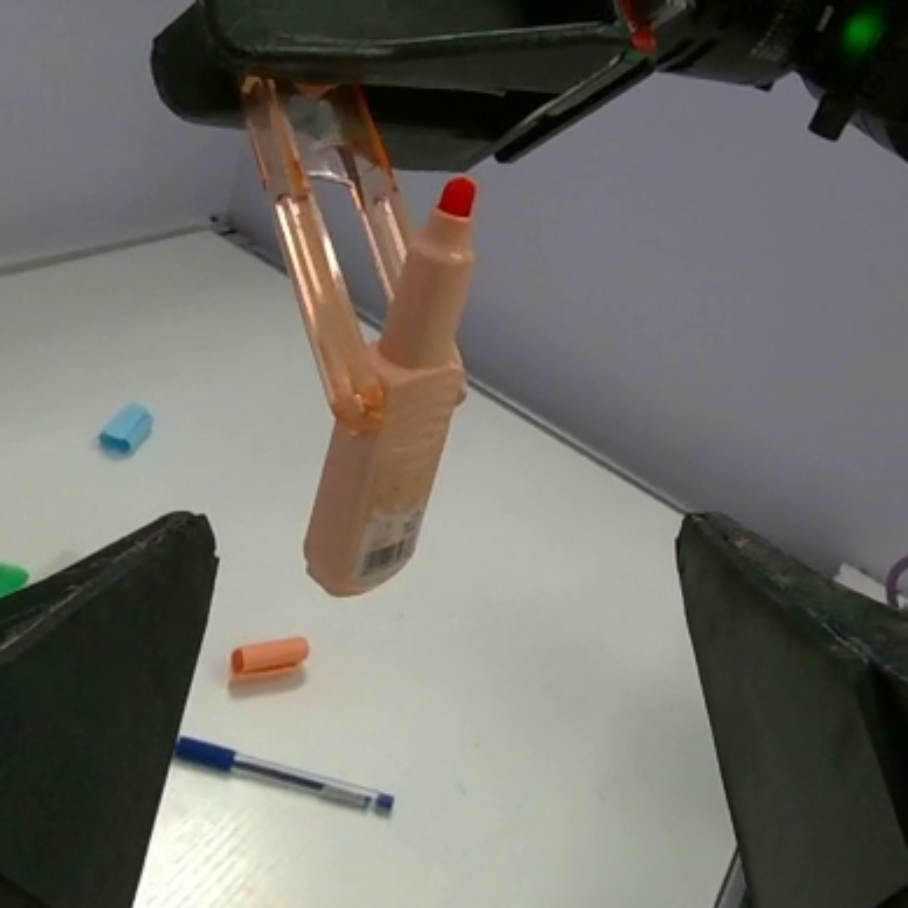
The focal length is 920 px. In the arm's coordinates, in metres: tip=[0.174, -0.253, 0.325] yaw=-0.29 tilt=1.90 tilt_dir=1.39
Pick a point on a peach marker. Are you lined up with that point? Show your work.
Peach marker: at (374, 486)
Spot straight below the gripper: below the image
Error right in the image ≈ -0.011 m
Error up in the image ≈ 0.009 m
Image right, in the arm's axes = (cos(yaw), sin(yaw)) = (cos(-0.29), sin(-0.29)) = (0.958, -0.286)
Image up, in the arm's axes = (-sin(yaw), cos(yaw)) = (0.286, 0.958)
Move = error right × image right + error up × image up = -0.011 × (0.958, -0.286) + 0.009 × (0.286, 0.958) = (-0.008, 0.012) m
New position = tip + move = (0.174, -0.253) + (-0.008, 0.012) = (0.166, -0.241) m
Length of the move = √((-0.008)² + 0.012²) = 0.014 m
Lined up (within 0.02 m)? 0.014 < 0.02, so yes
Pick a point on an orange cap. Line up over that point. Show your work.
Orange cap: at (267, 659)
Spot straight below the gripper: below the image
Error right in the image ≈ -0.020 m
Error up in the image ≈ 0.243 m
Image right, in the arm's axes = (cos(yaw), sin(yaw)) = (cos(-0.29), sin(-0.29)) = (0.958, -0.286)
Image up, in the arm's axes = (-sin(yaw), cos(yaw)) = (0.286, 0.958)
Move = error right × image right + error up × image up = -0.020 × (0.958, -0.286) + 0.243 × (0.286, 0.958) = (0.050, 0.239) m
New position = tip + move = (0.174, -0.253) + (0.050, 0.239) = (0.224, -0.014) m
Length of the move = √(0.050² + 0.239²) = 0.244 m
Lined up to begin with (within 0.02 m)? 0.244 ≥ 0.02, so no
